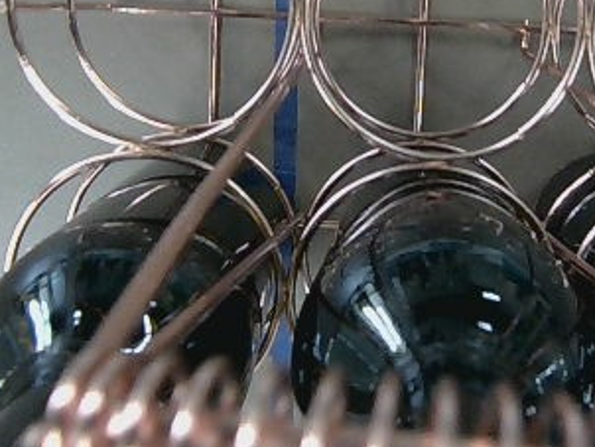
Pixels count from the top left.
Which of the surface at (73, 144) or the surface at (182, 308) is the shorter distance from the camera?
surface at (182, 308)

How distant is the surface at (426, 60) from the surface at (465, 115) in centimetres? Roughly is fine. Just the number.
3

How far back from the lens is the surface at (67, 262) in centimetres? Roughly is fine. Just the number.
24

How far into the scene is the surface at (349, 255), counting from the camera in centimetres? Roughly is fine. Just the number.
24

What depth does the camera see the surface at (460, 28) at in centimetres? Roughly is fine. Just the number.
37

